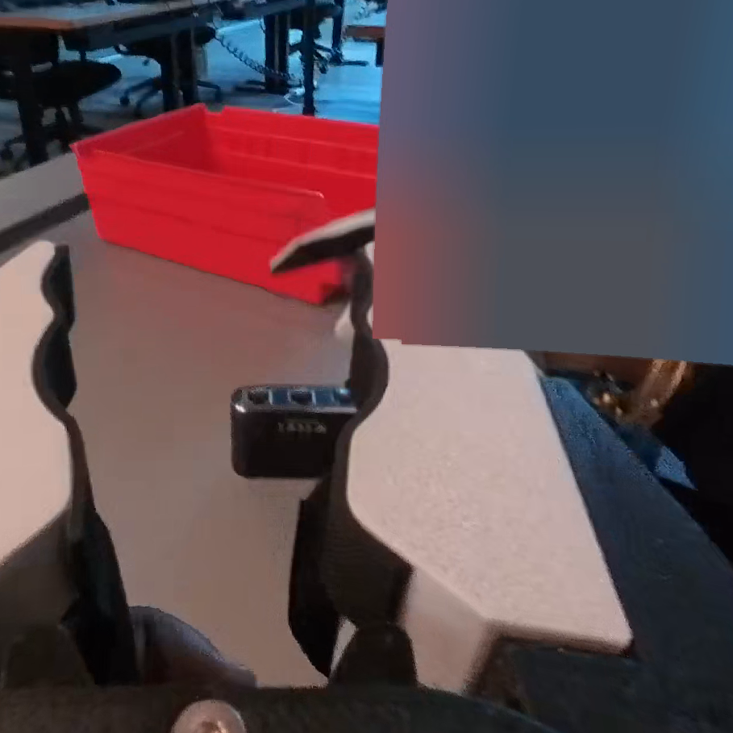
I'm wondering how far the surface at (20, 502) is from the surface at (414, 558). Tell me briefly.
~4.3 centimeters
The surface at (300, 355) to the surface at (615, 454), how far? Answer in a sentence.
It's about 39.9 centimeters.
Need to know the nearer one: the surface at (145, 392) or the surface at (174, 55). Tell me briefly.
The surface at (145, 392).
Could you tell me how far apart the surface at (174, 55) and the surface at (107, 400) really are? Answer in a sentence.
It's about 327.1 centimeters.
Which is the more distant of the surface at (300, 355) and the surface at (414, 558)? Answer in a sentence.
The surface at (300, 355) is deeper.
